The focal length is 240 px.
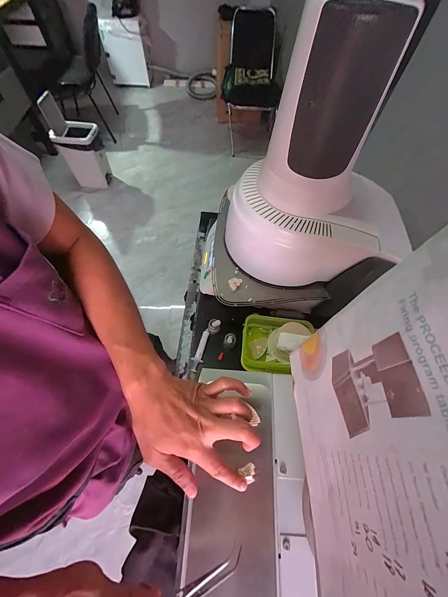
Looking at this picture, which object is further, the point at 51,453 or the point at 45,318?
the point at 51,453

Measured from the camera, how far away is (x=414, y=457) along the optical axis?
0.099 metres

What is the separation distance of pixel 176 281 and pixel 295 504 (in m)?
1.376

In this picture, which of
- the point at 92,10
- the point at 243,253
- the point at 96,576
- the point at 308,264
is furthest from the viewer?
the point at 92,10

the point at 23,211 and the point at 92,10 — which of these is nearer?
the point at 23,211

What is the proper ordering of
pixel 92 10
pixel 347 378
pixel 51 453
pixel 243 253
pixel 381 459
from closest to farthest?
pixel 381 459
pixel 347 378
pixel 51 453
pixel 243 253
pixel 92 10

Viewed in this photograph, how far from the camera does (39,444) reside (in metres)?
0.261

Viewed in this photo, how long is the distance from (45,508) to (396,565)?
39.6 centimetres

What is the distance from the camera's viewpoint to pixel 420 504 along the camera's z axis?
9.6cm

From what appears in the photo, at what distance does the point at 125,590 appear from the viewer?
208 mm

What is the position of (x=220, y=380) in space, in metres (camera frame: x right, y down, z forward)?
(-0.005, 0.101, 0.300)

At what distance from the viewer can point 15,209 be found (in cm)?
23.8

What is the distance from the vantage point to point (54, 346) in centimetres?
26.5

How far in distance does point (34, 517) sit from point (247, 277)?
49.2 centimetres

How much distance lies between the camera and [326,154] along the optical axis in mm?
564

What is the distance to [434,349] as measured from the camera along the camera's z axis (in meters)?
0.093

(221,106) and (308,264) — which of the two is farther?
(221,106)

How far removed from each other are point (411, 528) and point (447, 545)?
18mm

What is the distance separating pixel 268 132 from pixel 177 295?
58.75 inches

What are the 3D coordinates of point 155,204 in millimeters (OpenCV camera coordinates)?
(-516, -705, 1836)

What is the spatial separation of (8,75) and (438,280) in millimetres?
2651

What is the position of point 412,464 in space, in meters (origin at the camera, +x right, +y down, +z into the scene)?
(0.077, 0.068, 0.100)

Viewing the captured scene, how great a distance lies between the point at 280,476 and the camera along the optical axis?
12.60 inches
